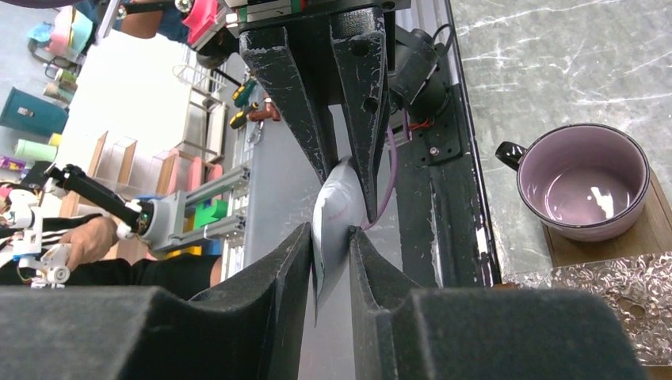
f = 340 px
Which object, pixel (355,248) or pixel (124,142), has more distance to the camera? Reply in plain English.
Answer:
Ranking pixel (355,248) and pixel (124,142) by depth, the farther comes out as pixel (124,142).
Which is further off, pixel (202,116) or pixel (17,127)? Reply in plain English.
Answer:
Comparing pixel (17,127) and pixel (202,116), the more distant object is pixel (202,116).
Is pixel (34,68) set back farther from the camera than pixel (315,129)? Yes or no?
Answer:
Yes
Report the depth value at pixel (285,34). No need to be exact. Reply in plain English.
Answer:
Seen from the camera, pixel (285,34) lies at a depth of 14cm.
